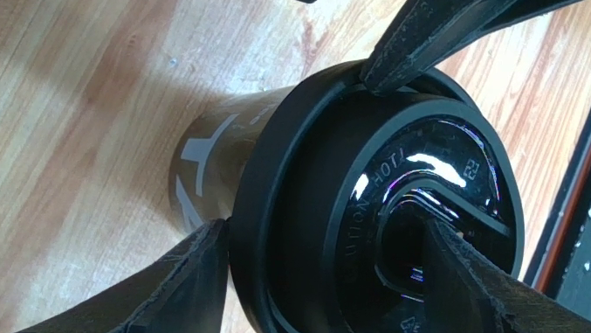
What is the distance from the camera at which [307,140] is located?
4.96 inches

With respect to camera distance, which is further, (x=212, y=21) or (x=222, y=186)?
(x=212, y=21)

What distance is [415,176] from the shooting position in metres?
0.13

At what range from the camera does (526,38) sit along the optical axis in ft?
1.03

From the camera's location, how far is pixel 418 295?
5.51 inches

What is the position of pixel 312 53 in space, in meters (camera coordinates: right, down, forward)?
(0.008, -0.048, 0.242)

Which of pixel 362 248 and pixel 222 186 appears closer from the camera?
pixel 362 248

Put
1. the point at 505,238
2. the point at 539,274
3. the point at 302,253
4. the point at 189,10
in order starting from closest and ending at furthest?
the point at 302,253 → the point at 505,238 → the point at 189,10 → the point at 539,274

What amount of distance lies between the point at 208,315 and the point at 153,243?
10.0 centimetres

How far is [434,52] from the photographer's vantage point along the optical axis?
0.395 ft

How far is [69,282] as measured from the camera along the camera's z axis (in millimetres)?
201

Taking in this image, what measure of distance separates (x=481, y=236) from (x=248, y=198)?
0.07 meters

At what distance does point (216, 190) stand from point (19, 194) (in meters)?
0.07

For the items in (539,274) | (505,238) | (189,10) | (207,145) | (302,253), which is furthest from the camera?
(539,274)

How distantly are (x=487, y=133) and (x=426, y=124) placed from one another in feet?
0.07

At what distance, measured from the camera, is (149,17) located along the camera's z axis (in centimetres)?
20.5

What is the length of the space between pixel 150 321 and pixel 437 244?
0.07 meters

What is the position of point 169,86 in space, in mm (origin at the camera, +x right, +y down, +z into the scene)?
(-46, -30, 212)

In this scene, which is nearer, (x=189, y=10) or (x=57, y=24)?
(x=57, y=24)

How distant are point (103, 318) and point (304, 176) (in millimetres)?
53

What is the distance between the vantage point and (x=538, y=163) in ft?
1.10

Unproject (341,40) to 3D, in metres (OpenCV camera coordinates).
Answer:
(0.021, -0.055, 0.249)

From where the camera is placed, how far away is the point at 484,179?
14.6 cm
